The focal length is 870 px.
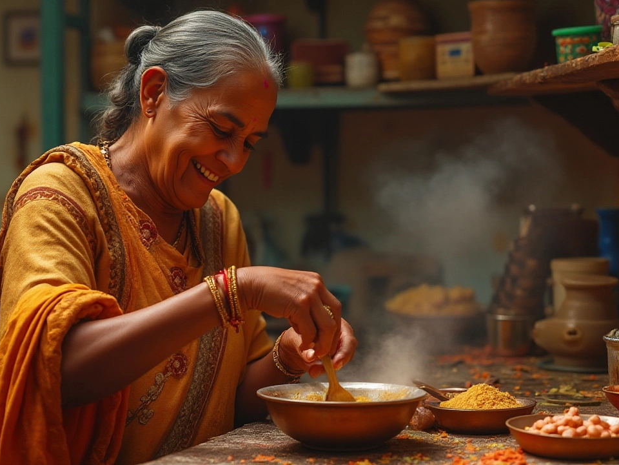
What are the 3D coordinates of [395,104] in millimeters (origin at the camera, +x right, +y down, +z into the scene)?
(426, -634, 4320)

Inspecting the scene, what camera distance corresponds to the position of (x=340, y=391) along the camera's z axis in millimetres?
1968

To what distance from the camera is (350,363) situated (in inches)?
146

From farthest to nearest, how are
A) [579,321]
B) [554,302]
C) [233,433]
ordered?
[554,302] → [579,321] → [233,433]

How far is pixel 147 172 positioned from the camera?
2276mm

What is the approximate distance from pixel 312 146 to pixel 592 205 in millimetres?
1639

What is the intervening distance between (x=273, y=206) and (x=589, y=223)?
2063 millimetres

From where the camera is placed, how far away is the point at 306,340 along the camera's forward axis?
187 cm

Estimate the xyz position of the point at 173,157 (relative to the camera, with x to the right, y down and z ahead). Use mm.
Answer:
(-339, -186, 2180)

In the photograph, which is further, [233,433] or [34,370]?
[233,433]

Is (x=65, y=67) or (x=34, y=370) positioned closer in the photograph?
(x=34, y=370)

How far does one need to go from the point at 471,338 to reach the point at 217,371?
6.83ft

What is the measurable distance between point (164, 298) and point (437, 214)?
9.47 ft

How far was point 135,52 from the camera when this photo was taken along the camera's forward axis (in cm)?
240

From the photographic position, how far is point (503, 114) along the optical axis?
4.72 meters

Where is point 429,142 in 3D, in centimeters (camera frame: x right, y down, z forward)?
(67, -51, 491)

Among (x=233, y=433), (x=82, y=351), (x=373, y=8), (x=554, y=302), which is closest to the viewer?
(x=82, y=351)

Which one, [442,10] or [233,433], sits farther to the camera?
[442,10]

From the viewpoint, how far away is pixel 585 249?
391cm

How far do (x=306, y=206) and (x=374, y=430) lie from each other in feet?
11.5

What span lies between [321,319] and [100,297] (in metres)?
0.46

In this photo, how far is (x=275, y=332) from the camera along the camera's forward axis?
4707mm

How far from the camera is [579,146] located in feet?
15.1
